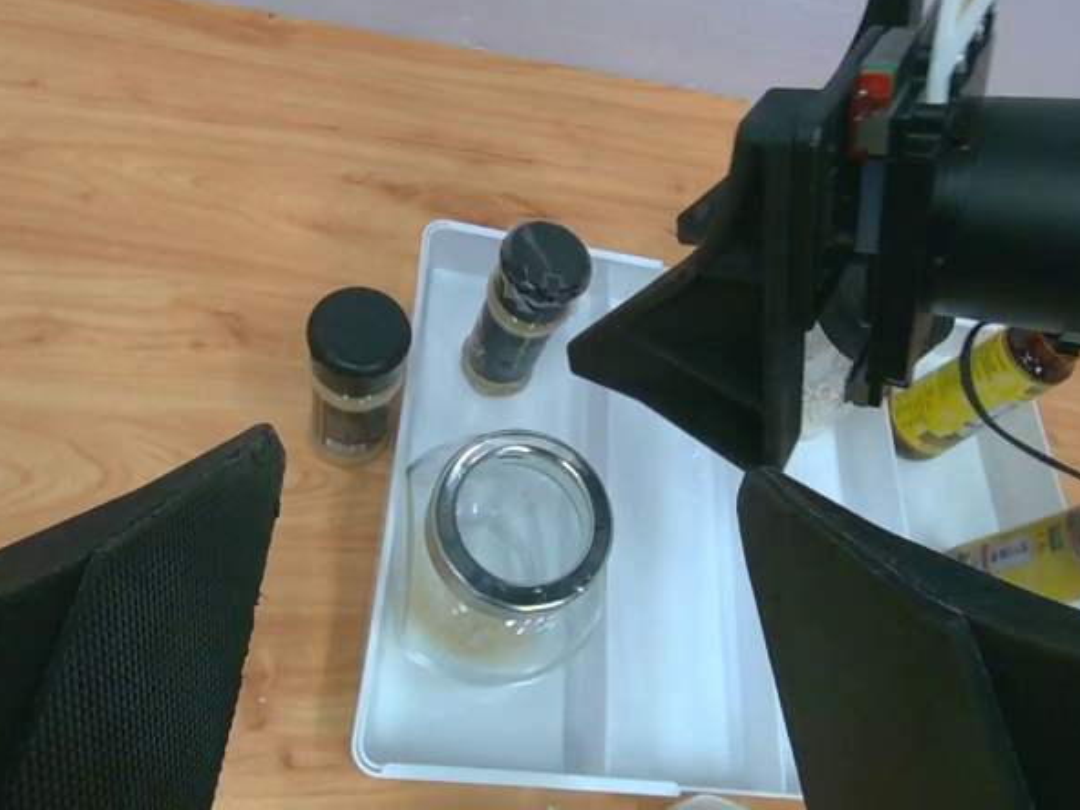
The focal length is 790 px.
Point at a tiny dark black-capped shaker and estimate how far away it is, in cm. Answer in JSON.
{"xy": [538, 284], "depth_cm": 33.4}
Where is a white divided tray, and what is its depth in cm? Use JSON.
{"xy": [649, 719], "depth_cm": 36.7}
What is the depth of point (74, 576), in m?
0.084
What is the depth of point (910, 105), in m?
0.167
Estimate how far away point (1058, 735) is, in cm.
6.4
